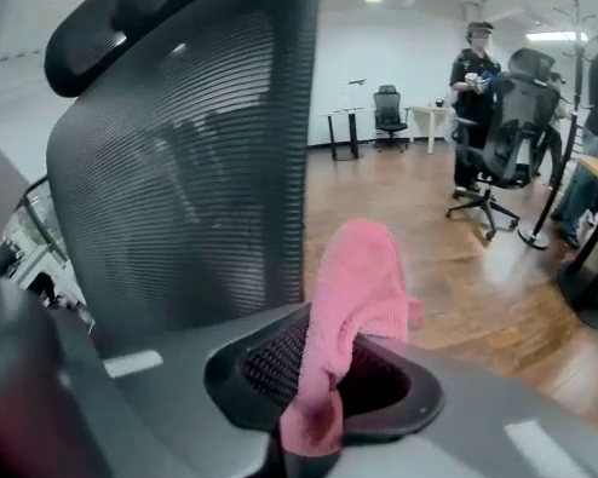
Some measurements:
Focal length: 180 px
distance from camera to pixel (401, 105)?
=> 2459mm
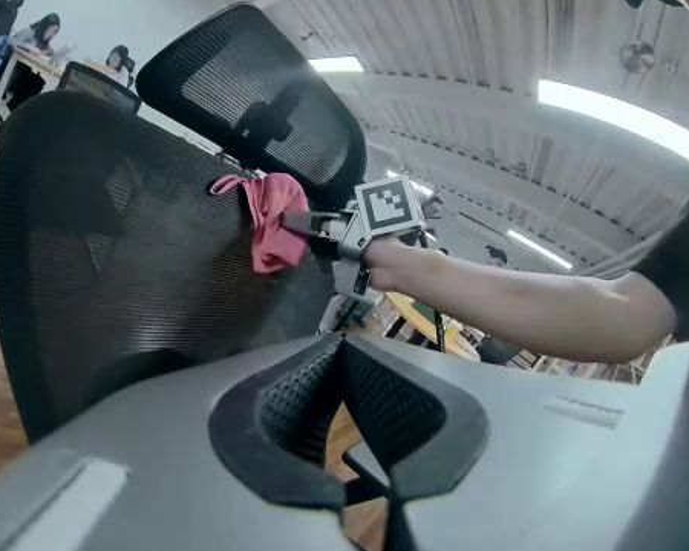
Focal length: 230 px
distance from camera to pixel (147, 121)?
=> 149mm
